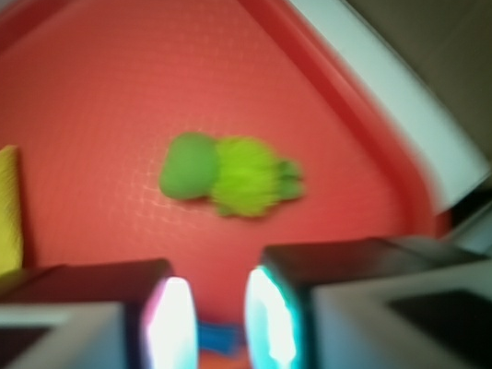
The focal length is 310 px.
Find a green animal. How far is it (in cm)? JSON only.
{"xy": [237, 172], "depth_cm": 17.9}
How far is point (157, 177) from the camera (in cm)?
18.9
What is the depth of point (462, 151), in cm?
18.5
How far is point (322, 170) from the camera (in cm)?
18.5
